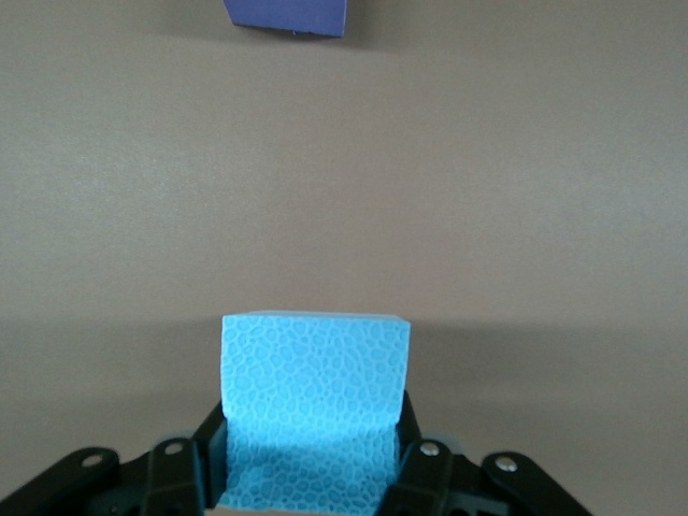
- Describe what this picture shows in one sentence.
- A black gripper holds a light blue foam-like block with a bubbly texture above a plain greyish-beige surface, with part of a darker blue-purple block visible at the top.
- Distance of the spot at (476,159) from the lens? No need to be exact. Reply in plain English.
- Estimated at 9 inches.
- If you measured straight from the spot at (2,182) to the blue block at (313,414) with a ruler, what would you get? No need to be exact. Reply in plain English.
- About 8 inches apart.
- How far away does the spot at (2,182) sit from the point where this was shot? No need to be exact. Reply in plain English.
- 8 inches or so.
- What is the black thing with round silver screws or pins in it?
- A robot gripper
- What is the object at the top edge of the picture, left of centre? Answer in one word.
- Block
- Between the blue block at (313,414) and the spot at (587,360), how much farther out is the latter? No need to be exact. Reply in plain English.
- Just about 4 inches.
